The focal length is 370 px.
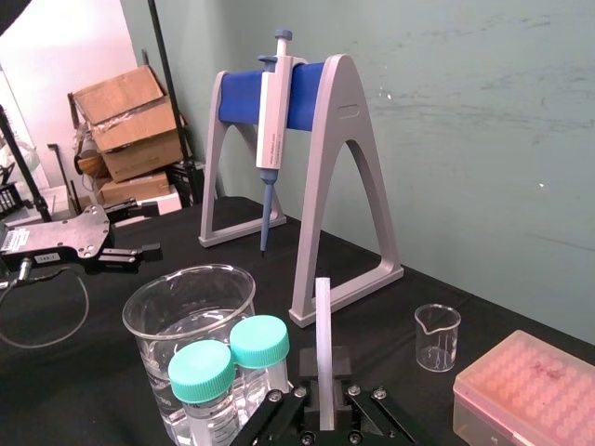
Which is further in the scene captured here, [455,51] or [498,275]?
[498,275]

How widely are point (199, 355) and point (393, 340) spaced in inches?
9.36

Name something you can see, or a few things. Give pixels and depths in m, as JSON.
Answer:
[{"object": "rod", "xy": [323, 325], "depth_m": 0.163}]

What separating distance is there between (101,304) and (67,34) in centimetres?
240.0

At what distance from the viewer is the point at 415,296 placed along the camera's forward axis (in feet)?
1.455

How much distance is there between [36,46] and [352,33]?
87.52 inches

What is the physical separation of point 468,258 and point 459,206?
0.358 feet

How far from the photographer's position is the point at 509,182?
62.2cm

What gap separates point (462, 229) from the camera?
2.384 feet

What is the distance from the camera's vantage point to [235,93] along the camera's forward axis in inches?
20.68

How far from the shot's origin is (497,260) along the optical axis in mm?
684

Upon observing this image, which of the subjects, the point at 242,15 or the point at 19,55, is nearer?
the point at 242,15

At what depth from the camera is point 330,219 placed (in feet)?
3.577

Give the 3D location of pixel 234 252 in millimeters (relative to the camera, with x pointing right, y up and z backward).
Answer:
(-109, -38, -604)

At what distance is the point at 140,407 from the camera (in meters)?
0.331

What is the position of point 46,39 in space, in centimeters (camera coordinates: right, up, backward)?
(-150.5, 111.9, -214.1)

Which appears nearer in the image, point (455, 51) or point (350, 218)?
point (455, 51)

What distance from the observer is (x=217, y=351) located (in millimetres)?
203
